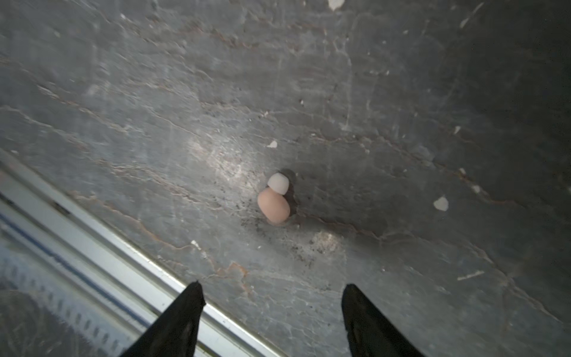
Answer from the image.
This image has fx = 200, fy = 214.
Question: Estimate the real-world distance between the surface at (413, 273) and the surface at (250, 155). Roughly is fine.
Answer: Roughly 12cm.

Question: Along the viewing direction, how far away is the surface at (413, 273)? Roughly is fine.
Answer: Roughly 12cm.

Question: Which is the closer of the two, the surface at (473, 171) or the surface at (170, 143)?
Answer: The surface at (473, 171).

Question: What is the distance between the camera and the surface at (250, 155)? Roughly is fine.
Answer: Roughly 12cm.

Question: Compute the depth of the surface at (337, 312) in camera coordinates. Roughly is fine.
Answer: Roughly 14cm.

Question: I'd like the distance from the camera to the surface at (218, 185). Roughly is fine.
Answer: Roughly 13cm.

